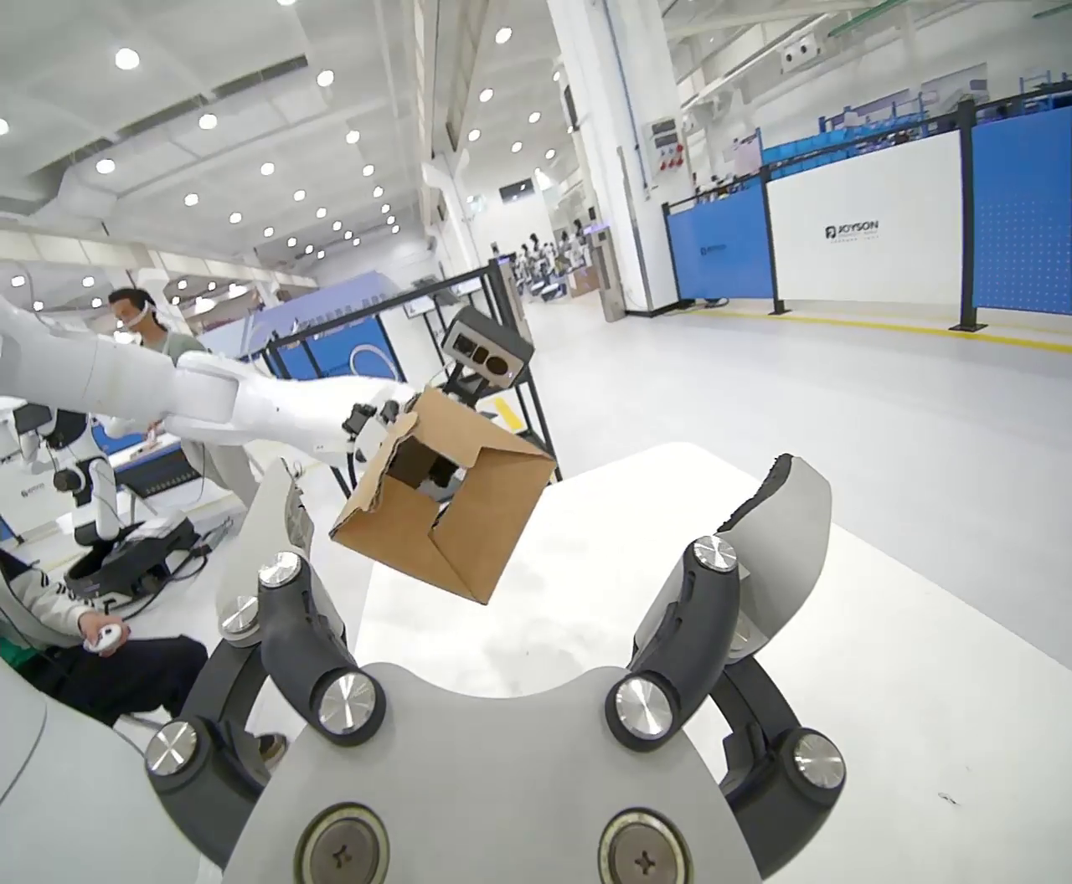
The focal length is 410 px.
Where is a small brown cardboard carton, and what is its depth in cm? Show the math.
Location: (459, 551)
Edge pixels: (406, 573), (484, 418)
Apparent size = √((484 - 406)² + (573 - 418)²) = 174 px
Actual size ≈ 8.3 cm
Depth = focal length × actual size / apparent size = 410 × 8.3 / 174 = 19.6 cm
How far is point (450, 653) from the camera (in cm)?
46.7
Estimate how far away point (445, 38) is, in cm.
370.7
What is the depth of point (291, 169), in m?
4.740
